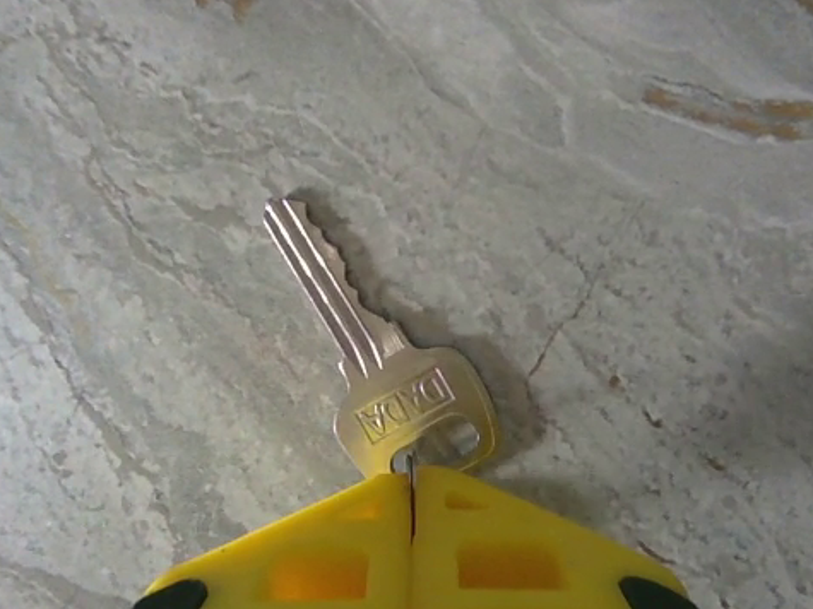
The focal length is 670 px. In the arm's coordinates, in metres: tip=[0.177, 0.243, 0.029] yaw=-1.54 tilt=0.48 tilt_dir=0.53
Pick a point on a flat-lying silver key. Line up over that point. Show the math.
Flat-lying silver key: at (415, 402)
Where the gripper would land: (432, 474)
Offset right in the image ≈ -0.003 m
Offset up in the image ≈ 0.011 m
Image right, in the arm's axes = (cos(yaw), sin(yaw)) = (cos(-1.54), sin(-1.54)) = (0.031, -1.000)
Image up, in the arm's axes = (-sin(yaw), cos(yaw)) = (1.000, 0.031)
Move = offset right · image right + offset up · image up = -0.003 · (0.031, -1.000) + 0.011 · (1.000, 0.031) = (0.011, 0.003) m
Goal = tip + move = (0.177, 0.243) + (0.011, 0.003) = (0.188, 0.246) m
Distance to move = √(0.011² + 0.003²) = 0.011 m
Lined up to begin with (within 0.02 m)? 0.011 < 0.02, so yes
